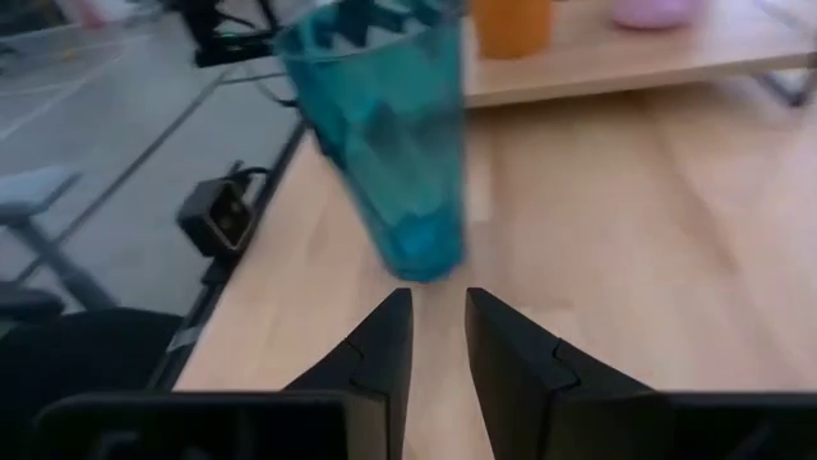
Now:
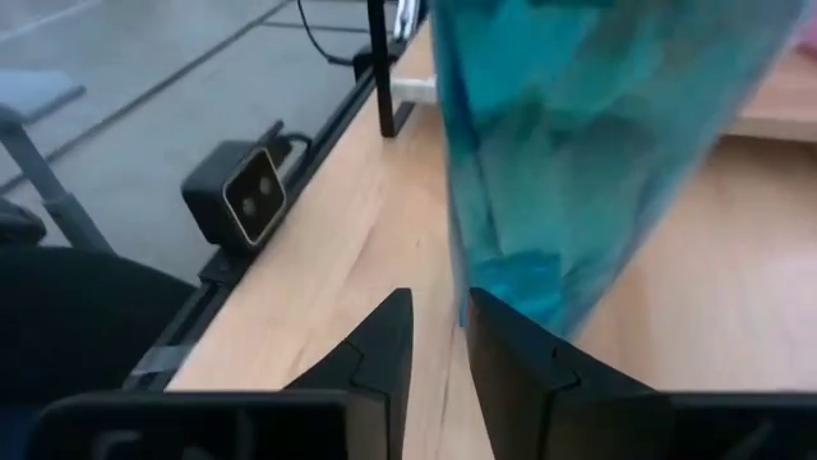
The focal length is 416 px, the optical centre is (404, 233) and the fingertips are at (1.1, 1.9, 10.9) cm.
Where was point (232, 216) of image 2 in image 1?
[217, 230]
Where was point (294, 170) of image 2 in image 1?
[258, 193]
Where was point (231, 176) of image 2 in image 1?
[210, 203]
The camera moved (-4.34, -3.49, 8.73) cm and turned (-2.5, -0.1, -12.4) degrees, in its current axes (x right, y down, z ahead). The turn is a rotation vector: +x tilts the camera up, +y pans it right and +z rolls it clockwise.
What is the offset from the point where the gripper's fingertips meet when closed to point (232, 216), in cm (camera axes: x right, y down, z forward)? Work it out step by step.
In image 1: (217, 230)
Lens distortion: small
Corrected for the turn = (217, 230) rotated by (2.5, 0.1, 12.4) degrees = (224, 172)
Parallax in y = 172 − 216 = -44 px
Pixels from centre = 172 − 233 = -61 px
Depth = (focal length × move down − pixels from centre × move ahead) / parallax = (416 × (-3.49) − (-61) × 8.73) / (-44) = (-1451.84 − (-532.53)) / (-44) = -919.31 / (-44) = 20.9 cm
Right of the camera = (x − centre x) × depth / focal length = (232 − 404) × 20.9 / 416 = -8.6 cm
Down from the camera = (y − centre y) × depth / focal length = (216 − 233) × 20.9 / 416 = -0.9 cm
Offset = (right, down, depth) − fingertips = (-8.6, -0.9, 20.9) − (1.1, 1.9, 10.9) = (-9.7, -2.8, 10.0) cm
Between the fingers? no
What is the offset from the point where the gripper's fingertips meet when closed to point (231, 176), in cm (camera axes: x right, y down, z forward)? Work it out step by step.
In image 1: (210, 203)
Lens distortion: small
Corrected for the turn = (210, 203) rotated by (2.5, 0.1, 12.4) degrees = (223, 144)
Parallax in y = 144 − 176 = -32 px
Pixels from centre = 144 − 233 = -89 px
Depth = (focal length × move down − pixels from centre × move ahead) / parallax = (416 × (-3.49) − (-89) × 8.73) / (-32) = (-1451.84 − (-776.97)) / (-32) = -674.87 / (-32) = 21.1 cm
Right of the camera = (x − centre x) × depth / focal length = (231 − 404) × 21.1 / 416 = -8.8 cm
Down from the camera = (y − centre y) × depth / focal length = (176 − 233) × 21.1 / 416 = -2.9 cm
Offset = (right, down, depth) − fingertips = (-8.8, -2.9, 21.1) − (1.1, 1.9, 10.9) = (-9.9, -4.8, 10.2) cm
Between the fingers? no
